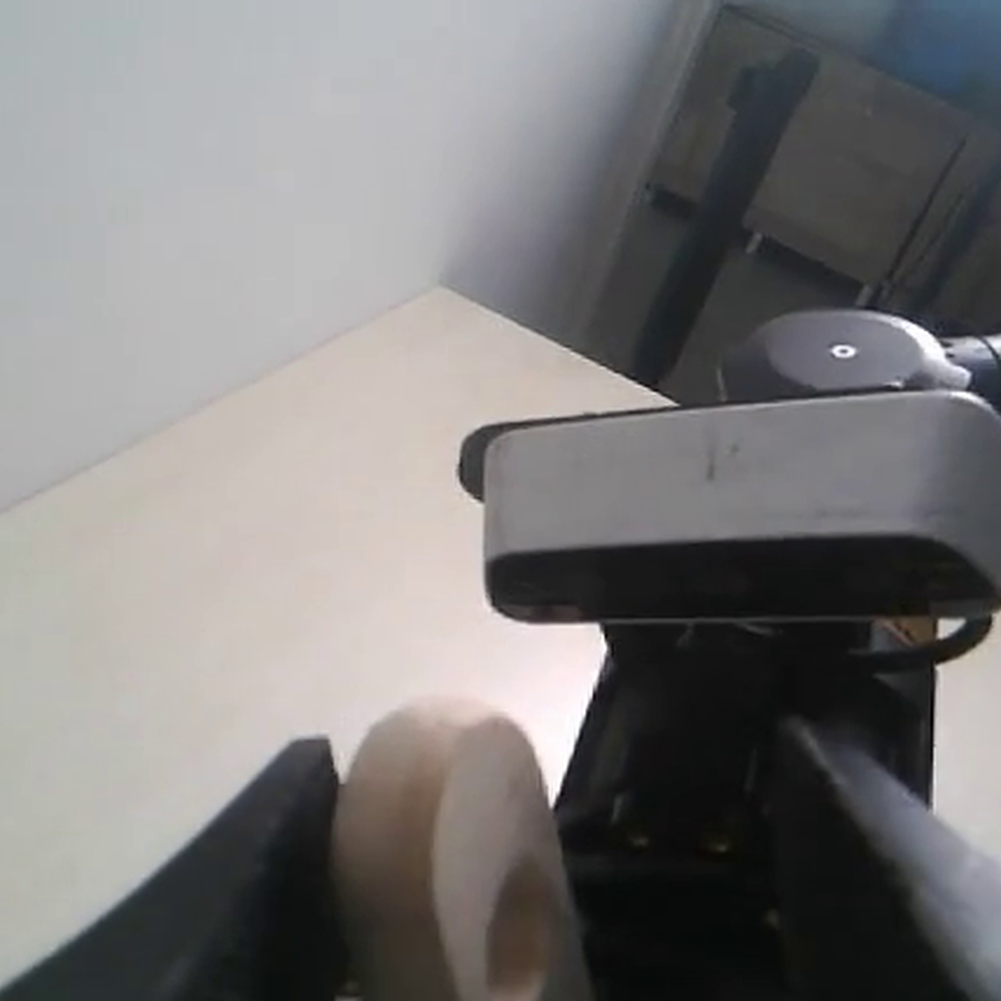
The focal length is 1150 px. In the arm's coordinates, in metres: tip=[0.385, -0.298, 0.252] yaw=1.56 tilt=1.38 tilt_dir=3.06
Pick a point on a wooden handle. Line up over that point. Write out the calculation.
Wooden handle: pixel (470, 955)
Where the gripper would land: below the image
Error right in the image ≈ -0.008 m
Error up in the image ≈ -0.017 m, after correcting for the viewing angle (in raw pixels, the point is above the landing spot)
Image right, in the arm's axes = (cos(yaw), sin(yaw)) = (cos(1.56), sin(1.56)) = (0.011, 1.000)
Image up, in the arm's axes = (-sin(yaw), cos(yaw)) = (-1.000, 0.011)
Move = error right * image right + error up * image up = -0.008 * (0.011, 1.000) + (-0.017) * (-1.000, 0.011) = (0.017, -0.008) m
New position = tip + move = (0.385, -0.298) + (0.017, -0.008) = (0.402, -0.306) m
Distance to move = sqrt(0.017^2 + (-0.008)^2) = 0.019 m
Lined up already (within 0.02 m)? 0.019 < 0.02, so yes
